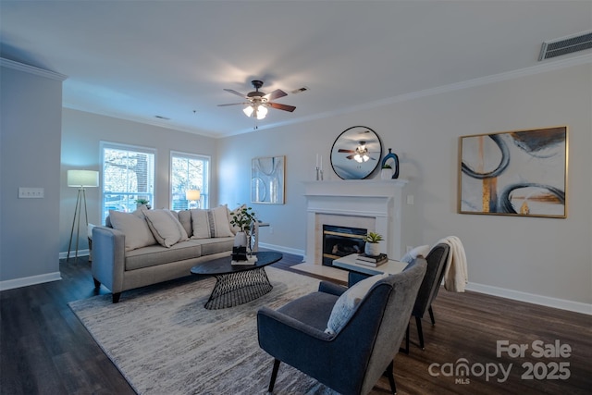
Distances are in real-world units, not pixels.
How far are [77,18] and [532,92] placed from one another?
15.4 ft

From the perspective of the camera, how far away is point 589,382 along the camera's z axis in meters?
1.76

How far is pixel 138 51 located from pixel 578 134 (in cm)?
477

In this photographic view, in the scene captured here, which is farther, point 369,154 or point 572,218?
point 369,154

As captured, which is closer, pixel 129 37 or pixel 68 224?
pixel 129 37

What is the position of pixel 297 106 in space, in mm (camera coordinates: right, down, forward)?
(23, -1533, 4480)

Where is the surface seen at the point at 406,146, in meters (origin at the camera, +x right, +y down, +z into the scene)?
(1.63, -0.75, 3.90)

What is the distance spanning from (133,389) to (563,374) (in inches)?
113

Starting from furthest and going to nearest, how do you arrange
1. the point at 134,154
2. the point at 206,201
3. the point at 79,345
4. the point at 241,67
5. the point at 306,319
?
the point at 206,201, the point at 134,154, the point at 241,67, the point at 79,345, the point at 306,319

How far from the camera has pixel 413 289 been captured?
4.28ft

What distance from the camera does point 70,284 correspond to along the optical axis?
3.33 meters

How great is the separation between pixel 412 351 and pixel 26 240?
443 centimetres

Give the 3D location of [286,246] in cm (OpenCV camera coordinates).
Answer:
(-20, 101, 545)

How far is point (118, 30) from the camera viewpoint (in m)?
2.48

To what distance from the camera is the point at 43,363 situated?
184 centimetres

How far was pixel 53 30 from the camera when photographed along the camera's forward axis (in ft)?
8.16

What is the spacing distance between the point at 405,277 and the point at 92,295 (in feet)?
11.3

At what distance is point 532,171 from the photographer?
3.01 meters

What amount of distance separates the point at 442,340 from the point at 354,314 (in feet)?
5.17

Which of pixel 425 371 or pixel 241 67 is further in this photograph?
pixel 241 67

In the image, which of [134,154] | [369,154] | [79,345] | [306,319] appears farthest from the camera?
[134,154]

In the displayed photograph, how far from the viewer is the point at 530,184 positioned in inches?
119

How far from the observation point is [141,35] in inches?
100.0
